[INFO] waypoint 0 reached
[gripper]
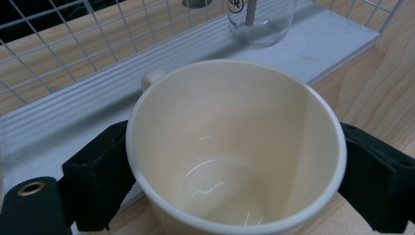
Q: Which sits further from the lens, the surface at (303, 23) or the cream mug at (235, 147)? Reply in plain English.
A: Between the cream mug at (235, 147) and the surface at (303, 23), the more distant from the lens is the surface at (303, 23).
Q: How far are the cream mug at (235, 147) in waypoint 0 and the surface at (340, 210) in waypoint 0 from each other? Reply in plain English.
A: The distance of the cream mug at (235, 147) in waypoint 0 from the surface at (340, 210) in waypoint 0 is about 9.5 cm.
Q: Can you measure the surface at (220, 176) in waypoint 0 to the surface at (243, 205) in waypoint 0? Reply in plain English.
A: The direct distance between the surface at (220, 176) in waypoint 0 and the surface at (243, 205) in waypoint 0 works out to 2.3 cm.
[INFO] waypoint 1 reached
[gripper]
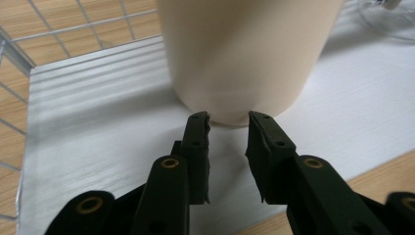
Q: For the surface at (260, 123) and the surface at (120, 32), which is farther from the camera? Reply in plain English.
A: When the surface at (260, 123) and the surface at (120, 32) are compared by camera distance, the farther is the surface at (120, 32).
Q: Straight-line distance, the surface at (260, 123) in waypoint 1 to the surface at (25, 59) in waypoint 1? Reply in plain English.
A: The distance from the surface at (260, 123) in waypoint 1 to the surface at (25, 59) in waypoint 1 is 17.9 cm.
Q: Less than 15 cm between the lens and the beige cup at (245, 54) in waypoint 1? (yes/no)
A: yes
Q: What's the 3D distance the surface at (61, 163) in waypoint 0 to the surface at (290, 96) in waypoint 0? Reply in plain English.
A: Straight-line distance, the surface at (61, 163) in waypoint 0 to the surface at (290, 96) in waypoint 0: 18.3 cm.
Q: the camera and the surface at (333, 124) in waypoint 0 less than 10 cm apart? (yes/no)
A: yes
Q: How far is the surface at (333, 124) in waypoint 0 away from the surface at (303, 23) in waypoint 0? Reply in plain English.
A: The vector from the surface at (333, 124) in waypoint 0 to the surface at (303, 23) in waypoint 0 has a length of 23.3 cm.
